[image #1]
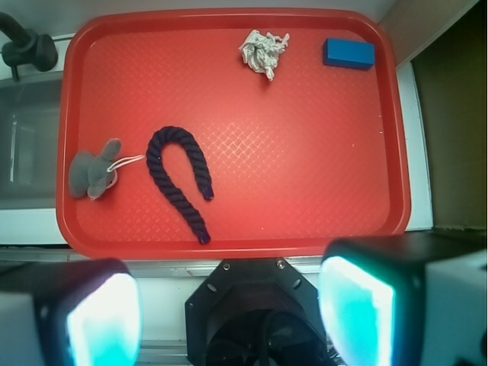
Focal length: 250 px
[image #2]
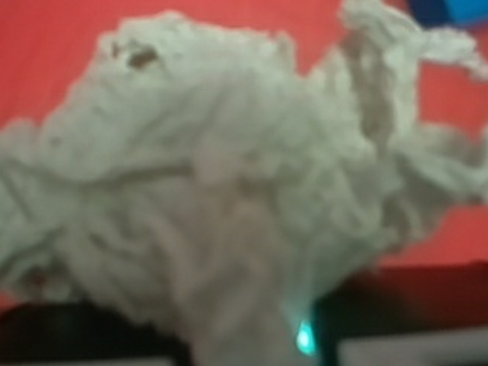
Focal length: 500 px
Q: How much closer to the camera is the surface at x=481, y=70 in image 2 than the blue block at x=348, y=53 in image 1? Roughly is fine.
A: 18 cm.
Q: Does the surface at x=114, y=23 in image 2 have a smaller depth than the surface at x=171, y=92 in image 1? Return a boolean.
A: True
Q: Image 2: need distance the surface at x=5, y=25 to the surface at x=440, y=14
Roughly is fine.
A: Around 10 cm.
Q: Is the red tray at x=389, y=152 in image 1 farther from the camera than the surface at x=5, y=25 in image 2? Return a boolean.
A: True
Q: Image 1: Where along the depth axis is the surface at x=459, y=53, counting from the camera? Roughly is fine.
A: Around 24 cm.
